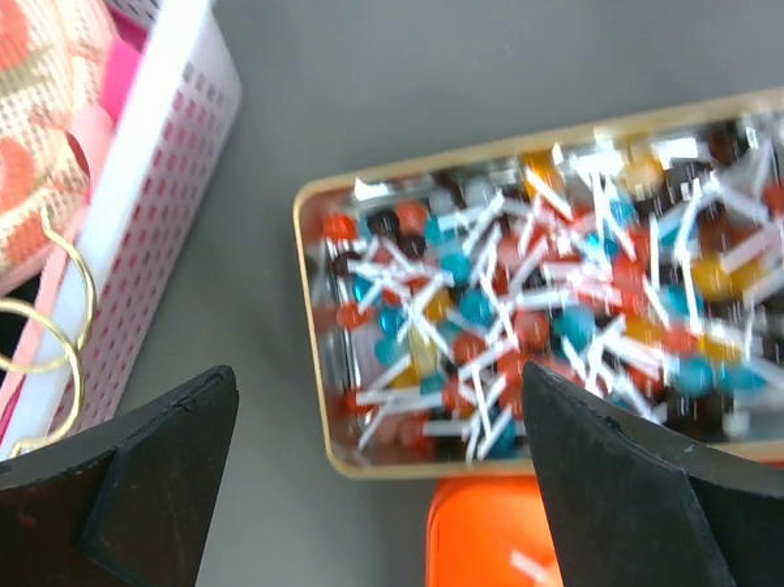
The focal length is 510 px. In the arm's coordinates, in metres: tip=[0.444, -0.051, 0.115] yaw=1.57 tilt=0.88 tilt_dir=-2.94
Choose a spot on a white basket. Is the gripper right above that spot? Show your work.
White basket: pixel (133, 191)
Spot straight below the gripper: (418, 354)
Offset right in the image ≈ -0.072 m
Offset up in the image ≈ 0.056 m
Image right, in the arm's axes = (cos(yaw), sin(yaw)) = (cos(1.57), sin(1.57)) = (0.001, 1.000)
Image up, in the arm's axes = (-sin(yaw), cos(yaw)) = (-1.000, 0.001)
Move = offset right × image right + offset up × image up = -0.072 × (0.001, 1.000) + 0.056 × (-1.000, 0.001) = (-0.056, -0.072) m
New position = tip + move = (0.444, -0.051) + (-0.056, -0.072) = (0.388, -0.123) m
Length of the move = √((-0.056)² + (-0.072)²) = 0.091 m
Lined up (within 0.02 m)? 0.091 ≥ 0.02, so no
